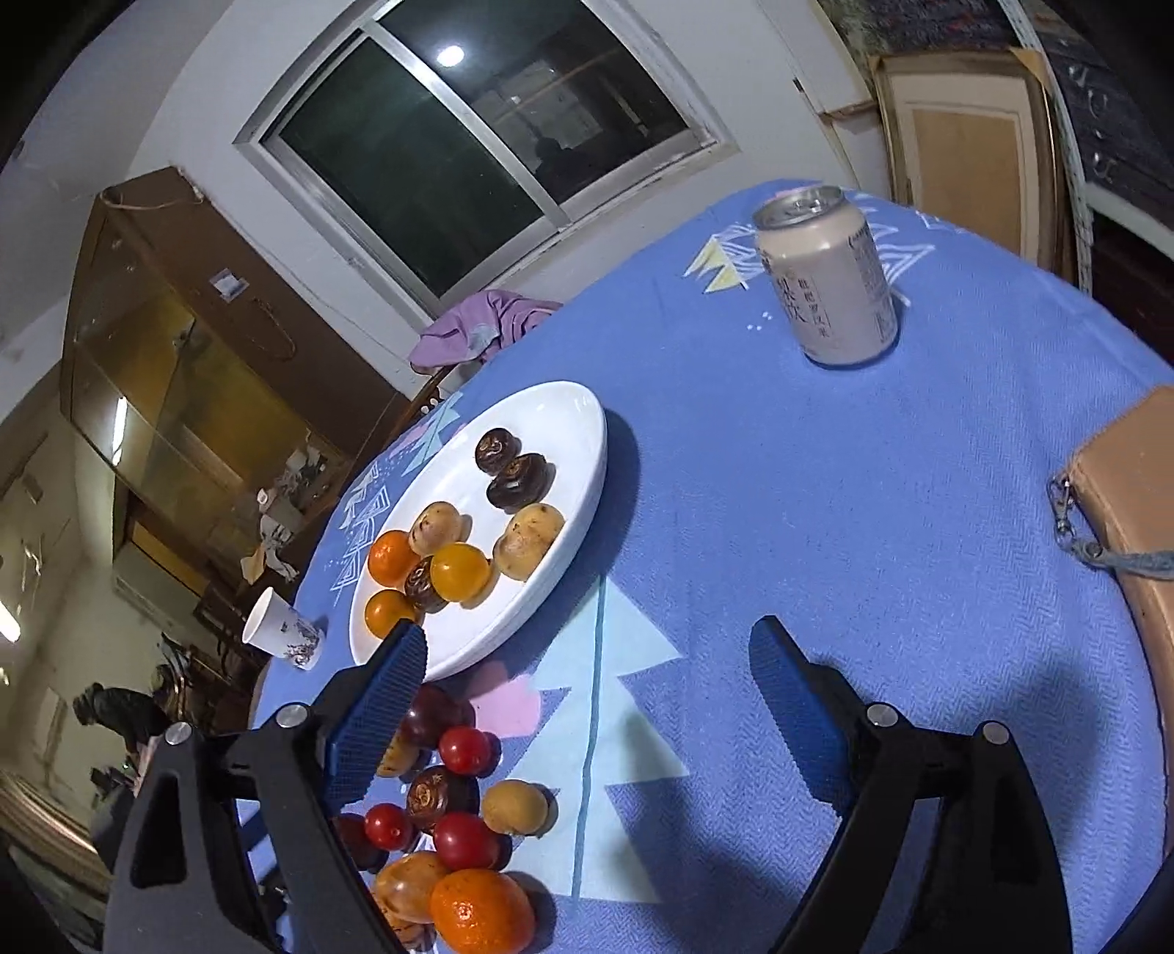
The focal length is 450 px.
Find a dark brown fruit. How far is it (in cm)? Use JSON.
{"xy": [499, 445], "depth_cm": 35.9}
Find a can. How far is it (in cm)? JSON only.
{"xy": [817, 246], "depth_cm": 16.7}
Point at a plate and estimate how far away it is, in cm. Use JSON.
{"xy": [556, 419], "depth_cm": 34.1}
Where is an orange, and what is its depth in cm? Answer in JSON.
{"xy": [393, 558], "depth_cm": 32.4}
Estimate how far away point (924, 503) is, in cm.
14.6
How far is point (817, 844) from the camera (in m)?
0.098
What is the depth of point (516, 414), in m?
0.378
